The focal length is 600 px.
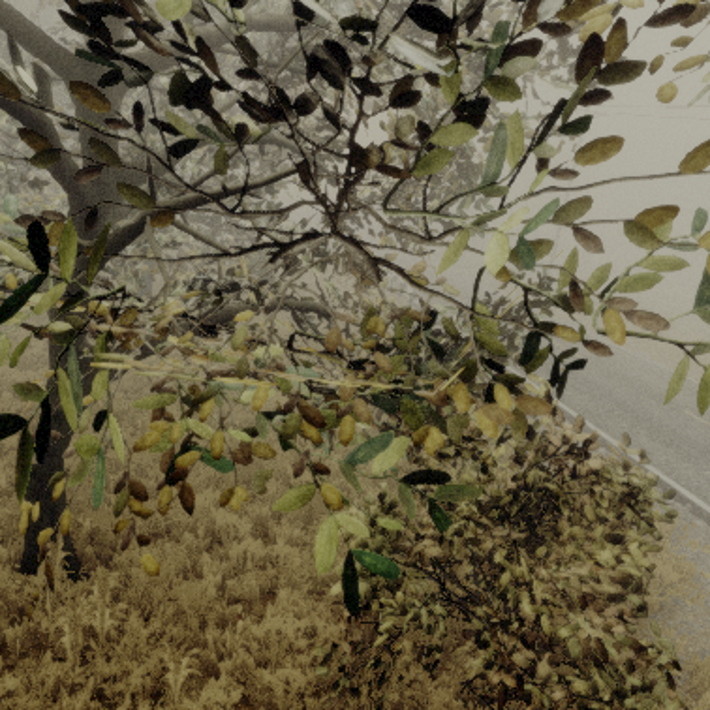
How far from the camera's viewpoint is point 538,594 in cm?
426

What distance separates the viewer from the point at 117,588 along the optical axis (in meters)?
6.67

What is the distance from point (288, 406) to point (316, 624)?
484cm

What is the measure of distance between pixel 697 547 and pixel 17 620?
9.64 meters

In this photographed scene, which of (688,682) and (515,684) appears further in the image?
(688,682)

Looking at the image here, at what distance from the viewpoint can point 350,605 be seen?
83.4 inches

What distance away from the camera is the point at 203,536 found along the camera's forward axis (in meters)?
8.18

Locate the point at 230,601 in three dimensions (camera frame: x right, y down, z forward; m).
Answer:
(-1.49, 2.95, 7.25)

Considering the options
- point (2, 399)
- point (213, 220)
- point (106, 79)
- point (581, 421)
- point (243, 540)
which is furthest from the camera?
point (213, 220)

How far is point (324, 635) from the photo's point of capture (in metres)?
6.22

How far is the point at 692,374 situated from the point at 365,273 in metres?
23.2

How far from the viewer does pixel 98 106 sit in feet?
7.64

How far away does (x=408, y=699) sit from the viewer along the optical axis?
19.3 feet

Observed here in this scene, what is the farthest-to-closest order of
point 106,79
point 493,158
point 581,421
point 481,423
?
point 581,421 → point 106,79 → point 481,423 → point 493,158

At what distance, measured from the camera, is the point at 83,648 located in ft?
19.6

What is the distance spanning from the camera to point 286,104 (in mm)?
2221

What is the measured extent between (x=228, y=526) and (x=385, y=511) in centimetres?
424

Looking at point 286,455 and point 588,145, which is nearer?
point 588,145

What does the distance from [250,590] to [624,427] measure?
10.7 meters

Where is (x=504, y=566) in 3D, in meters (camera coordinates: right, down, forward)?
(1.15, 1.61, 4.61)

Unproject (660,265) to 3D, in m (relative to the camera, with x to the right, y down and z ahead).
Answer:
(1.11, -0.33, 2.17)

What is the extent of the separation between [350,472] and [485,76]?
155cm
